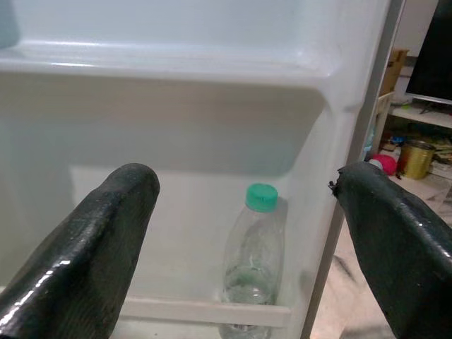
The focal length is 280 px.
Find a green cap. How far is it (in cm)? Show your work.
Location: (261, 197)
Edge pixels: (245, 195), (277, 200)
Apparent span = sqrt((277 - 245)^2 + (200 - 195)^2) = 32 px
Physical span ≈ 2.9 cm
Depth = focal length * physical span / apparent span = 280 * 2.9 / 32 = 25.4 cm
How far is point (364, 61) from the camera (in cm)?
15.8
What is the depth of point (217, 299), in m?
0.329
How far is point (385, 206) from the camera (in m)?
0.073
